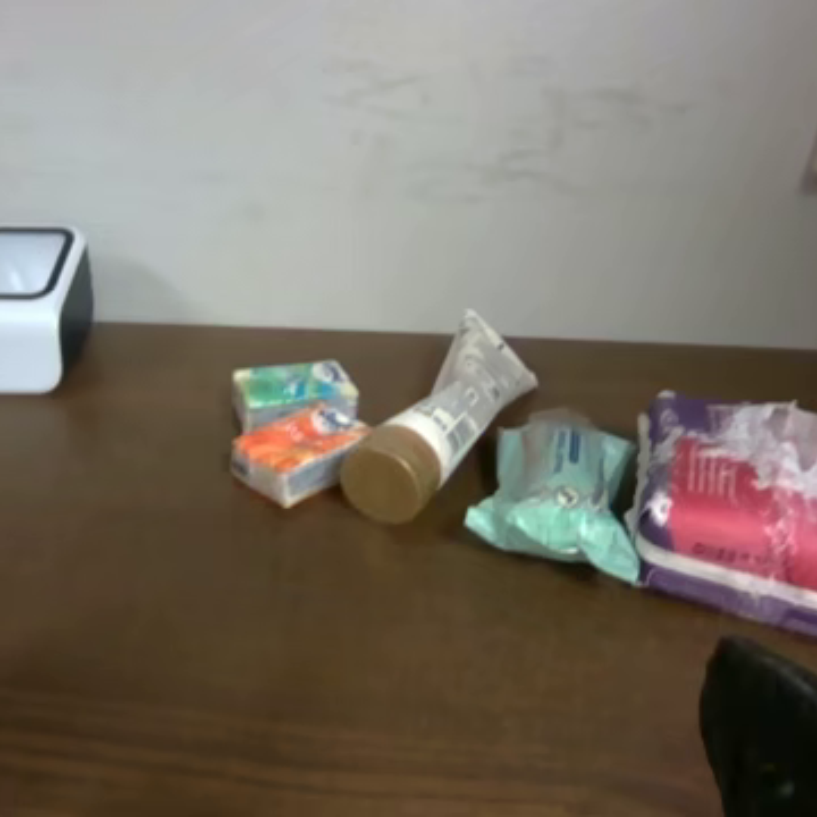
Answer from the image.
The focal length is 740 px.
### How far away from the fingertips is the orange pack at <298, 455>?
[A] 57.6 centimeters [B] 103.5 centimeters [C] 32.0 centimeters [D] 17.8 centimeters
C

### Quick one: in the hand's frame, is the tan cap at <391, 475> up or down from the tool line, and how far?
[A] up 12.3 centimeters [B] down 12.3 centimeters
B

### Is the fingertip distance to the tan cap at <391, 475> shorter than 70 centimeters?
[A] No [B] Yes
B

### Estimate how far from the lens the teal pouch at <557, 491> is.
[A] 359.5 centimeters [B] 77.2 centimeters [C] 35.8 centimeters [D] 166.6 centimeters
C

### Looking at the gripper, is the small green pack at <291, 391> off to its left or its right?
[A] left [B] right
A

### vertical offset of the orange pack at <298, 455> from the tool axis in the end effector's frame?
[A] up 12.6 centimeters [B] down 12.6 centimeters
B

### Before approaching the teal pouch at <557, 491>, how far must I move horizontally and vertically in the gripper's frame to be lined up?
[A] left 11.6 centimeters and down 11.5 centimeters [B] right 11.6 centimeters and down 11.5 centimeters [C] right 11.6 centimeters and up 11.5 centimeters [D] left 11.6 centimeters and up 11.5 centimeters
B

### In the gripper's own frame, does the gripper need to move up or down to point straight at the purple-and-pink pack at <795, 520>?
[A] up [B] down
B

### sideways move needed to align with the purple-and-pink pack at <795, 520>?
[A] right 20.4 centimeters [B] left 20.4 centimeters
A

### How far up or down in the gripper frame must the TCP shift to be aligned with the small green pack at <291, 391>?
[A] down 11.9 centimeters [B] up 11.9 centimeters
A

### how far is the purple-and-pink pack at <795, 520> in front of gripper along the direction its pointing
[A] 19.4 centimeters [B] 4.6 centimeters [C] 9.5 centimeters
A

